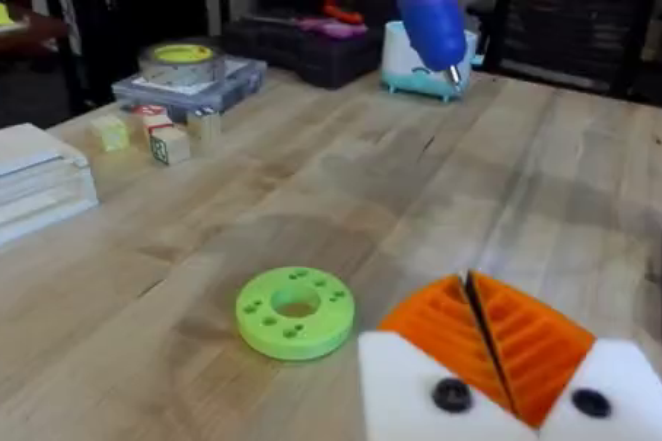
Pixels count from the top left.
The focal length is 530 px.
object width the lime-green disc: 8.5 cm.
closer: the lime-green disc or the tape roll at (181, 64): The lime-green disc.
